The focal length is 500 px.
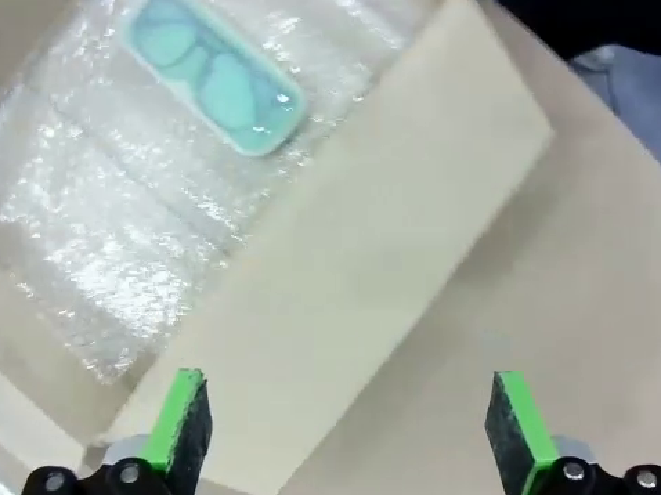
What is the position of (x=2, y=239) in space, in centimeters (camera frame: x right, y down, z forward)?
(-26.3, -0.7, 34.1)

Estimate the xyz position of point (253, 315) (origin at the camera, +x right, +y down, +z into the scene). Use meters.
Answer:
(-0.043, 0.038, 0.276)

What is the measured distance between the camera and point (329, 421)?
32.2 centimetres

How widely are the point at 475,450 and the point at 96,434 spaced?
0.281 meters

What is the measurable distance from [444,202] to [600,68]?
1297mm

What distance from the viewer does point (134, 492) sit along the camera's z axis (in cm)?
8.6

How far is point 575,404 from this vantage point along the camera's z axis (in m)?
0.371

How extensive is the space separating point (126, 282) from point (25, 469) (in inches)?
7.97

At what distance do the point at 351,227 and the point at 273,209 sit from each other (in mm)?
48

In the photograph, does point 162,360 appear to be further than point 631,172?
No

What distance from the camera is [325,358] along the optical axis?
0.304 m

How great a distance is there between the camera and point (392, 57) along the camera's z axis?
1.168ft

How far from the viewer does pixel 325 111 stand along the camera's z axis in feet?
1.166

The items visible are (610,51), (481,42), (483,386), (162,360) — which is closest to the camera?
(162,360)

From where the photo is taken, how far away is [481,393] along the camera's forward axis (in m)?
0.367

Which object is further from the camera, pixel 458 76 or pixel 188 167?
pixel 188 167

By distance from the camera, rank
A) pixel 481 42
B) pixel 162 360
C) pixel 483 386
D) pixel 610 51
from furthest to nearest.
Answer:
pixel 610 51 > pixel 483 386 > pixel 481 42 > pixel 162 360

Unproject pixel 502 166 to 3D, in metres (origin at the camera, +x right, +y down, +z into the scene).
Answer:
(0.116, -0.055, 0.323)

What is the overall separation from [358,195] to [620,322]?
0.265 metres

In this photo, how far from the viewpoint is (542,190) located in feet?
1.214

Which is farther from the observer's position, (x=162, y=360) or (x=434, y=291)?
(x=434, y=291)

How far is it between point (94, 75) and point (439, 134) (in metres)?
0.263

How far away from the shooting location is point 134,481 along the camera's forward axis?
0.089 meters
